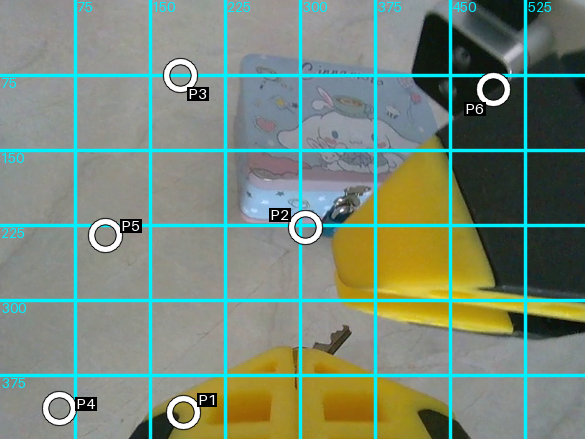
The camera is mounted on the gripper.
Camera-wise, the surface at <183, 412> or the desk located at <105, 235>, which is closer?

surface at <183, 412>

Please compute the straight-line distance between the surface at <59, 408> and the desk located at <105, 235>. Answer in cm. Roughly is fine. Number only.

12

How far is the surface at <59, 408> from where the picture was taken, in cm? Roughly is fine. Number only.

24

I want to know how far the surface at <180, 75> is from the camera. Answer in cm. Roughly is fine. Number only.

40

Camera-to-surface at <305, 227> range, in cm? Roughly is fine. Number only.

35

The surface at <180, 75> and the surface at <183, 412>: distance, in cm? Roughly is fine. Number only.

39

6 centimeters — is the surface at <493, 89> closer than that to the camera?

no

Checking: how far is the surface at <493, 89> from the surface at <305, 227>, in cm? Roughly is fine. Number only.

22

